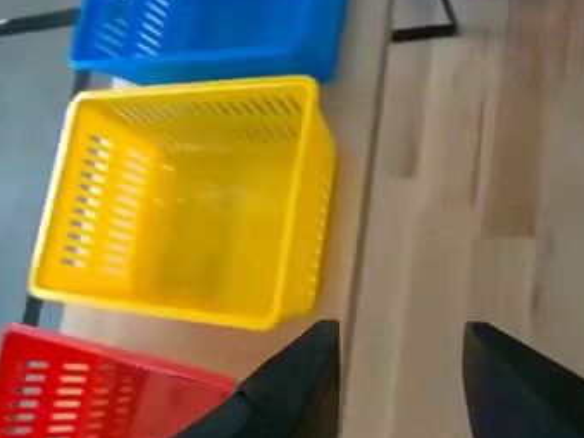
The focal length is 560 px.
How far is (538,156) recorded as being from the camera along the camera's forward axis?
39.5 cm

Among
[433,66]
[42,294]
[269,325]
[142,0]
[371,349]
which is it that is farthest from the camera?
[433,66]

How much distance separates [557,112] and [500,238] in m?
0.10

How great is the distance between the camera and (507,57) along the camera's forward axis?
426 mm

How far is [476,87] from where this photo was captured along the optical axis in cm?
43.3

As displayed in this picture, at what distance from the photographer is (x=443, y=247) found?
0.41 meters

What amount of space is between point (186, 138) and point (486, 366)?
0.28 m

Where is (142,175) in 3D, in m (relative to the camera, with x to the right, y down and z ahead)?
(-0.090, -0.026, 0.357)

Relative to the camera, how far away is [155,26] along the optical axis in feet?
1.25

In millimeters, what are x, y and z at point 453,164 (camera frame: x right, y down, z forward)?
(126, -42, 425)

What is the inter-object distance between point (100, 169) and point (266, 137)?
0.10 m

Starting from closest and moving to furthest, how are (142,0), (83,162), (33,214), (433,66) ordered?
(83,162), (142,0), (433,66), (33,214)

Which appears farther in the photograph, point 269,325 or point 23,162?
point 23,162

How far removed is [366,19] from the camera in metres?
0.32

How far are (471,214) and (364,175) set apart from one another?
150mm

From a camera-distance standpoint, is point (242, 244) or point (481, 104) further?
point (481, 104)

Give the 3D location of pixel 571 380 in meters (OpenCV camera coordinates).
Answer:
(0.039, 0.023, 0.073)

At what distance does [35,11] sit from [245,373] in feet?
7.30

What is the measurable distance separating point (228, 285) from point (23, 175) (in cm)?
184.6

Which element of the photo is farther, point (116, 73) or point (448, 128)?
point (448, 128)

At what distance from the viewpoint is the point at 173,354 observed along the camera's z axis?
32.4 cm

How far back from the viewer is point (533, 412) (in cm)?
6.9

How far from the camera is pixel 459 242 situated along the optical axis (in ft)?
1.34
